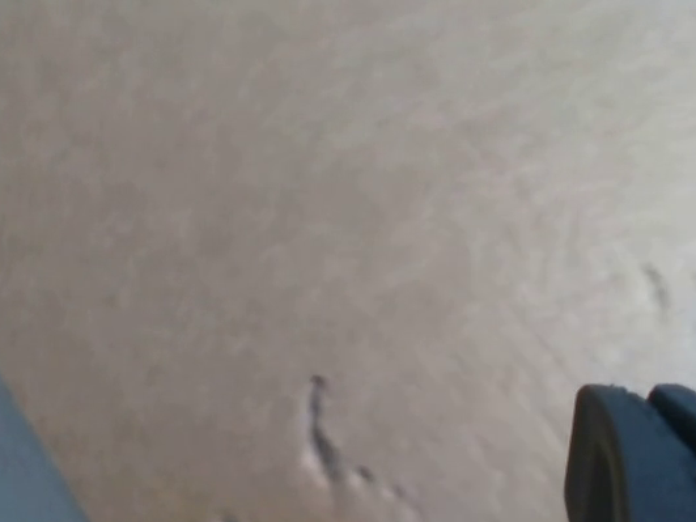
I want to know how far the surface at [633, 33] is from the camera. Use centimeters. approx. 22.5 cm
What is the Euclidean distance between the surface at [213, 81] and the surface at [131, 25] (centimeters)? approx. 2.1 cm
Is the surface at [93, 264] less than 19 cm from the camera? yes
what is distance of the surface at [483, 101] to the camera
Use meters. approx. 0.190 m
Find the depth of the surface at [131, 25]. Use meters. approx. 0.168 m
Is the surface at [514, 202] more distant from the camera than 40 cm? no
